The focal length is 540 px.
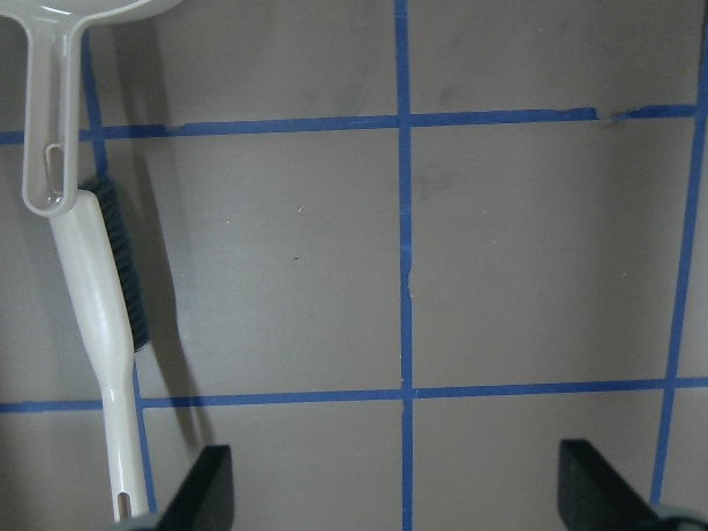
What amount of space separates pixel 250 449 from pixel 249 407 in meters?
0.044

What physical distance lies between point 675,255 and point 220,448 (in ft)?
1.462

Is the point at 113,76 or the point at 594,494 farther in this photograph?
the point at 113,76

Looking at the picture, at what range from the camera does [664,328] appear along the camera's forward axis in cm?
47.5

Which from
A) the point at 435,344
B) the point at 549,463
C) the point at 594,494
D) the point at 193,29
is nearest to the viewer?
the point at 594,494

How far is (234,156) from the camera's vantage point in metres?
0.433

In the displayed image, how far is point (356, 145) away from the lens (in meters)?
0.432

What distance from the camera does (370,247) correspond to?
45.3cm

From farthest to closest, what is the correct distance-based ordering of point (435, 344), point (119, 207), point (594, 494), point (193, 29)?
point (435, 344) → point (119, 207) → point (193, 29) → point (594, 494)

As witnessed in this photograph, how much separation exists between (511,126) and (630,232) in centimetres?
13.8

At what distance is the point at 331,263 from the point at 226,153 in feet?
0.408

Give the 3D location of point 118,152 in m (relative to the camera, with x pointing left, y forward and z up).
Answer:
(0.190, 0.431, 0.091)

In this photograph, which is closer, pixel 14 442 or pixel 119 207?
pixel 119 207

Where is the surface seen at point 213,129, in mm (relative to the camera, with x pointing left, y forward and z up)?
(112, 428, 109)

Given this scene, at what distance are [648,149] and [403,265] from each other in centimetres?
22.1

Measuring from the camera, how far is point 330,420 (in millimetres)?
494

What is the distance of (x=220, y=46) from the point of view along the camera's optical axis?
0.412 m

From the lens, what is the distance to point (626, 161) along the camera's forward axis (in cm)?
43.8

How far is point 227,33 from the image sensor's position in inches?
16.13

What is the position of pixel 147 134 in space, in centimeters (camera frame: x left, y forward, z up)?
(16.6, 42.8, 10.5)

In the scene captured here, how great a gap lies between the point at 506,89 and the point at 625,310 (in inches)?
8.64

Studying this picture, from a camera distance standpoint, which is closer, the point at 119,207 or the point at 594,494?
the point at 594,494

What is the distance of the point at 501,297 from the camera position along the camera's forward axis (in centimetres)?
46.6
